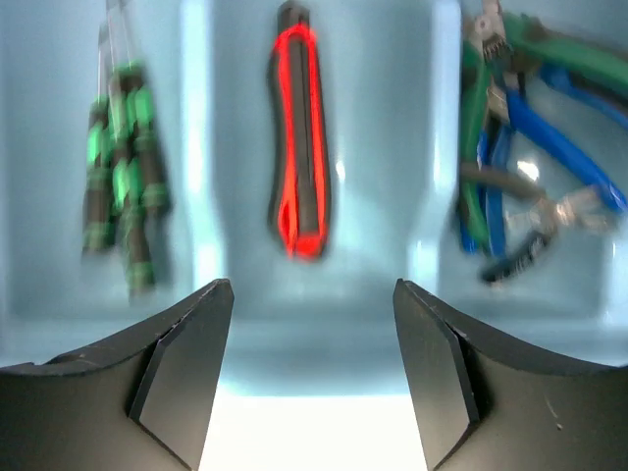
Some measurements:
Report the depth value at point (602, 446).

4.6 cm

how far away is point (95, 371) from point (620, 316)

27.5 cm

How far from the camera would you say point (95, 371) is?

6.1 cm

